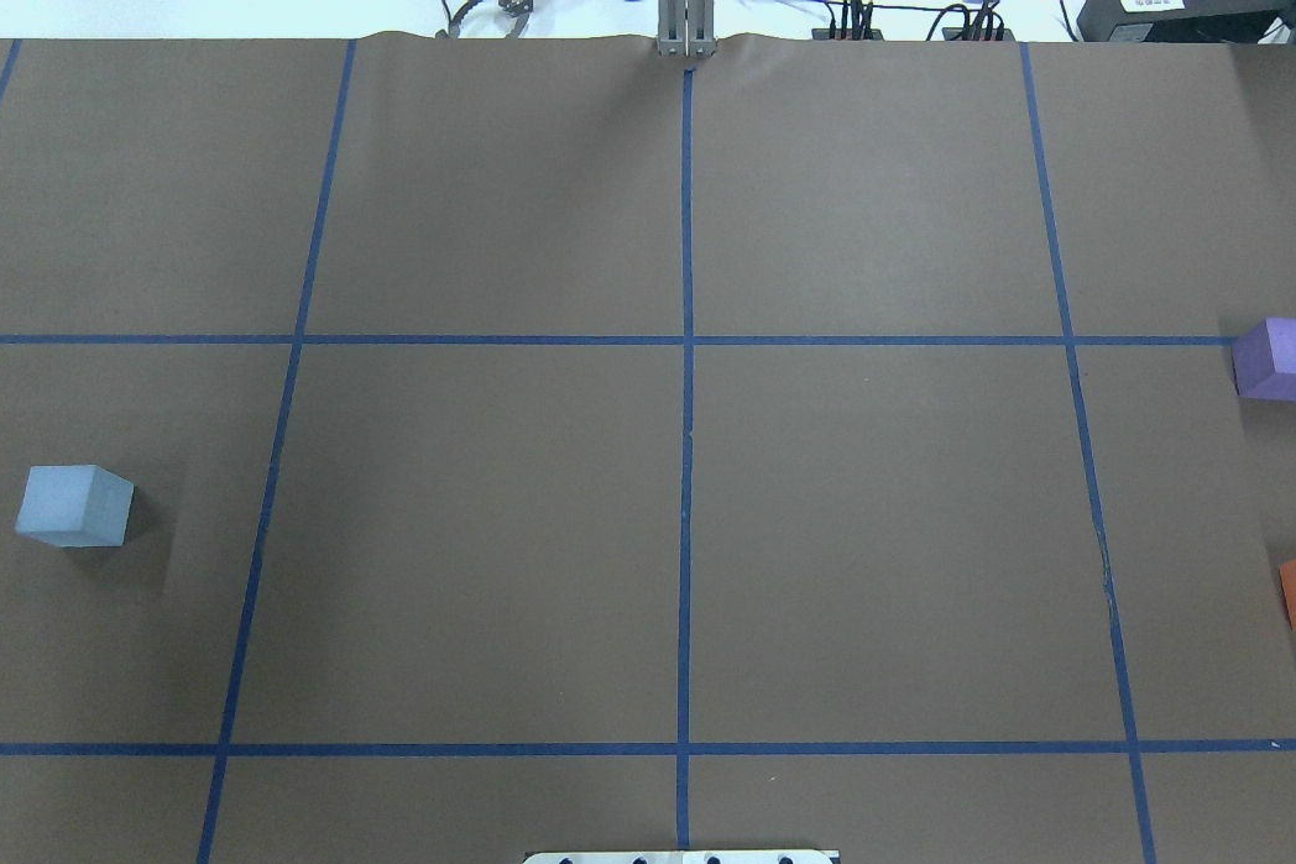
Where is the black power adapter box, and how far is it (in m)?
(1101, 21), 1.141 m
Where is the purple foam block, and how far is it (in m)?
(1273, 360), 0.838 m
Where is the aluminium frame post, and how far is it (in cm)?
(685, 29), 98.6 cm
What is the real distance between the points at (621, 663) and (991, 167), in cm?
68.3
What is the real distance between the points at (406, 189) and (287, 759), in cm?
59.8
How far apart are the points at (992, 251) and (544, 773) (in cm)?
69.9
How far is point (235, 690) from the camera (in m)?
0.768
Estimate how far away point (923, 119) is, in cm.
100.6
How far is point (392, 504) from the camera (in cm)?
83.2
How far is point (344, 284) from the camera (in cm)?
91.9
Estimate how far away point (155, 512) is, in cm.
82.4
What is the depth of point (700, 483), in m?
0.848
